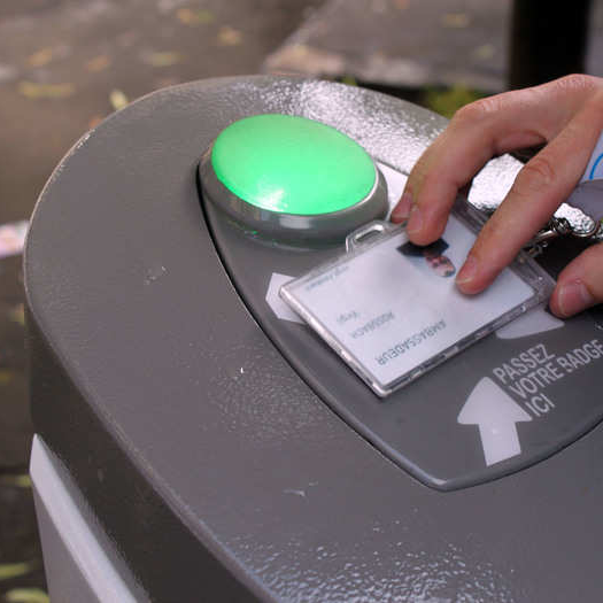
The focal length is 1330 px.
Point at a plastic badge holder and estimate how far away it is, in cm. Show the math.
Position in the image: (409, 301)
Endpoints: (294, 310), (549, 278)
Size in pixels = sqrt((549 - 294)^2 + (310 - 278)^2) = 257 px
Actual size: about 10.6 cm
Distance = focal length * actual size / size in pixels = 1330 * 10.6 / 257 = 54.9 cm
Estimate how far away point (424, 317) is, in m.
0.546
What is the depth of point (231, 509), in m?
0.475
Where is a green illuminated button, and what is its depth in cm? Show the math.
Position in the image: (292, 179)
Endpoints: (202, 159), (386, 200)
Size in pixels = sqrt((386 - 202)^2 + (200 - 159)^2) = 189 px
Actual size: about 8.2 cm
Distance = focal length * actual size / size in pixels = 1330 * 8.2 / 189 = 57.7 cm
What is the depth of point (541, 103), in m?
0.613
